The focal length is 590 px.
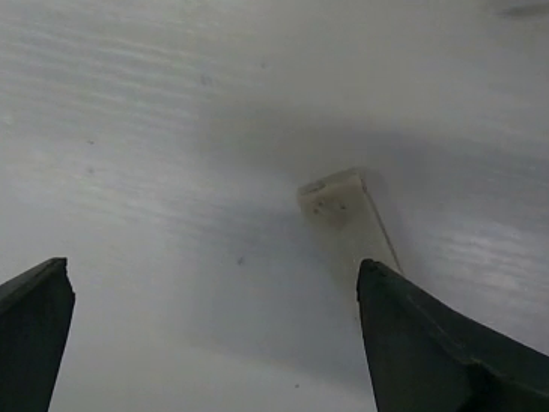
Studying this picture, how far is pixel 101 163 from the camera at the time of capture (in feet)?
0.648

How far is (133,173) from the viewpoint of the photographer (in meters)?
0.197

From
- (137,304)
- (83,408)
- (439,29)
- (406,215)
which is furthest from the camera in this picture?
(83,408)

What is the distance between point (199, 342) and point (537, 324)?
0.115 metres

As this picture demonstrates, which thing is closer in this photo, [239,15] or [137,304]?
[239,15]

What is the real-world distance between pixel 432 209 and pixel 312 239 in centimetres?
3.9

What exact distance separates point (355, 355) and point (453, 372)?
0.417ft

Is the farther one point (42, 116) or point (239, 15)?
point (42, 116)

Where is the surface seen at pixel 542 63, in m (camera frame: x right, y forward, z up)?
(0.074, 0.167, 0.039)

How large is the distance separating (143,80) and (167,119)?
0.014m

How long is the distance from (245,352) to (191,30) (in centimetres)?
11.4

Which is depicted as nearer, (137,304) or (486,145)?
(486,145)

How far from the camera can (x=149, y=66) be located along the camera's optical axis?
7.22 inches

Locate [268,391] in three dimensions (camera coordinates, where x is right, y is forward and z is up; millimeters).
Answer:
(-2, 221, -69)

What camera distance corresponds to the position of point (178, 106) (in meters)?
0.187

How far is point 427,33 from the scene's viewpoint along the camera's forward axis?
0.169 meters

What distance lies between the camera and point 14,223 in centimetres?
21.1

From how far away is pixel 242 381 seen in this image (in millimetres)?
221

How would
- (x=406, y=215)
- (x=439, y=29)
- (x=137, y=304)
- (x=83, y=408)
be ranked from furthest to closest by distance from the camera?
(x=83, y=408)
(x=137, y=304)
(x=406, y=215)
(x=439, y=29)

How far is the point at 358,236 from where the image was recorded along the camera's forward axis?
19.1 centimetres

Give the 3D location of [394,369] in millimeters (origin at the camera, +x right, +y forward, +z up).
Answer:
(23, 116, -32)

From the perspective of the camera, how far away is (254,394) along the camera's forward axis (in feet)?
0.728

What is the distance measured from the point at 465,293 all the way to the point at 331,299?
4.3 centimetres
